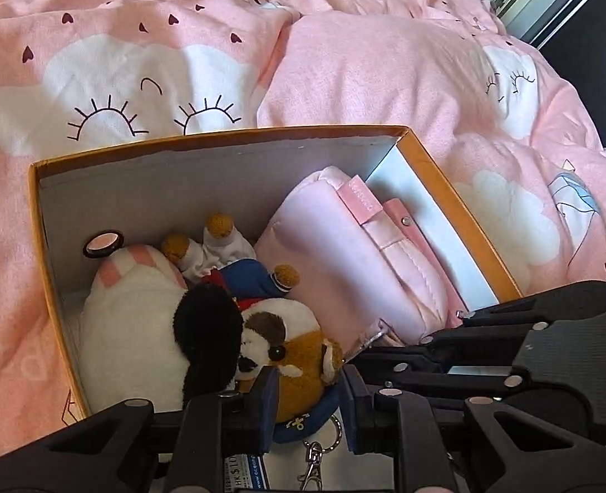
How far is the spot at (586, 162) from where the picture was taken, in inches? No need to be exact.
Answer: approx. 17 inches
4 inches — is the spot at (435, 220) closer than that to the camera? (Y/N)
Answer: N
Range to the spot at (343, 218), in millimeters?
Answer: approx. 216 millimeters
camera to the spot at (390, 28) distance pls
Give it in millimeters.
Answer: approx. 383 millimeters
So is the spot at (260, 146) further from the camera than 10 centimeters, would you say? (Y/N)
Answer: Y
